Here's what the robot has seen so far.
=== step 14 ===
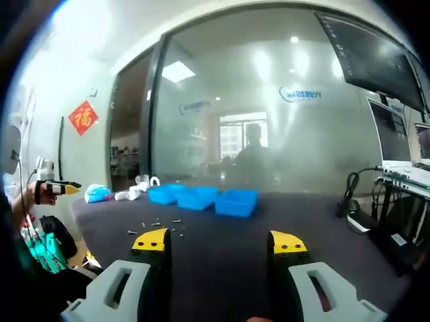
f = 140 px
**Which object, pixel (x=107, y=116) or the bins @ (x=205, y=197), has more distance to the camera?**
pixel (x=107, y=116)

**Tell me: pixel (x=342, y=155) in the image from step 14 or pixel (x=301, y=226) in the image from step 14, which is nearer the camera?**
pixel (x=301, y=226) in the image from step 14

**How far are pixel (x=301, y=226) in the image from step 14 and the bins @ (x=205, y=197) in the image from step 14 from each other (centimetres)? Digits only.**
33.6

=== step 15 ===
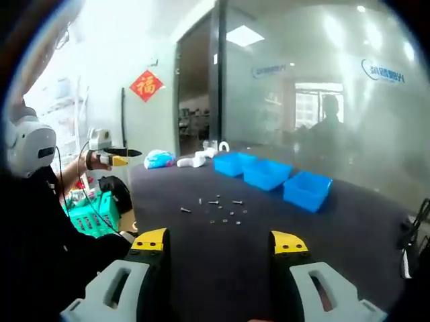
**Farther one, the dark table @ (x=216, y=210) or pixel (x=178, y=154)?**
pixel (x=178, y=154)

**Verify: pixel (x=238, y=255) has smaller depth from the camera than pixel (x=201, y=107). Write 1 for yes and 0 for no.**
1

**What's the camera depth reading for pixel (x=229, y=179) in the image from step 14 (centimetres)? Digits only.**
81.4

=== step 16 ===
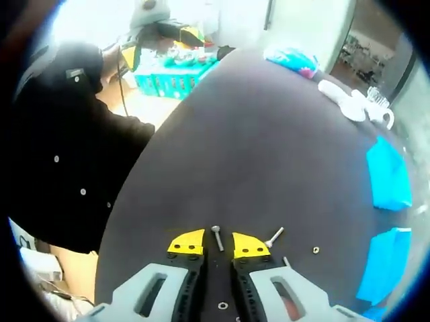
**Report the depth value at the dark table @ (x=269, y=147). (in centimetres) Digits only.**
16.5

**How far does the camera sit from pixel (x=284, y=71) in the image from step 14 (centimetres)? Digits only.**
64.3

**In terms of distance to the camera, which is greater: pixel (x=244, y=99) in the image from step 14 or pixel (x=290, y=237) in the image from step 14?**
pixel (x=244, y=99) in the image from step 14

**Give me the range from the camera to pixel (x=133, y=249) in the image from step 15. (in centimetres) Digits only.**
6.7

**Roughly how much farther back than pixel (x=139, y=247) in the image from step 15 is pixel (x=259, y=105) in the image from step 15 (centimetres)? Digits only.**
69.8

